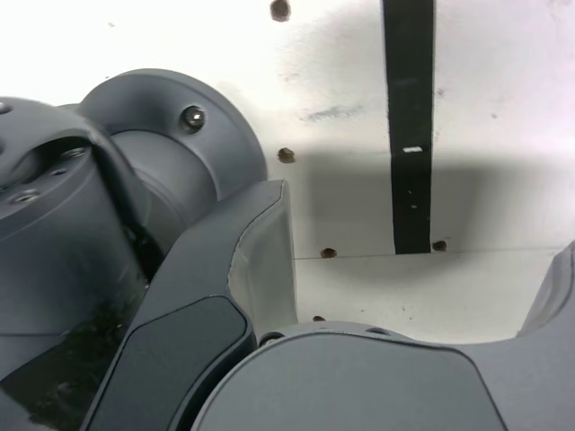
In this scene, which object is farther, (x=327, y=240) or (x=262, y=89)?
(x=327, y=240)

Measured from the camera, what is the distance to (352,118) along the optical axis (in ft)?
0.544

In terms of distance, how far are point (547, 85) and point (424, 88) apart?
4.9 cm

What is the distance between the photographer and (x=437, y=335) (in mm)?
250

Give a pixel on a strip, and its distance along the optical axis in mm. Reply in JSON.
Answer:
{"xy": [410, 134], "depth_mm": 166}

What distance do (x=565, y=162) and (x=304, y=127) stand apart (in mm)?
124

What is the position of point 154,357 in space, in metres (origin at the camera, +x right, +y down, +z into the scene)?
(-0.024, 0.026, 0.065)

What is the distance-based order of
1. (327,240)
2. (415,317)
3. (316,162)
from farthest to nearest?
(415,317) → (327,240) → (316,162)

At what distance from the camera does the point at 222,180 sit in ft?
0.571

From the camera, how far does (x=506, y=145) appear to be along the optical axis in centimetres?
16.3

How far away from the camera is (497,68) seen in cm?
14.4

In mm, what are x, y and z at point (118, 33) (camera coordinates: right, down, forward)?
(-75, -83, 157)

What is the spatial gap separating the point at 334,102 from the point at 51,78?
0.142 m

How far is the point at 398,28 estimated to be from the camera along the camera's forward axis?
0.141 m

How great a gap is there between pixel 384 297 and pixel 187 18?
7.74 inches

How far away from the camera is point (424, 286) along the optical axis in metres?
0.224

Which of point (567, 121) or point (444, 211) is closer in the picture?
point (567, 121)

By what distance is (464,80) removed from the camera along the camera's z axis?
0.149m
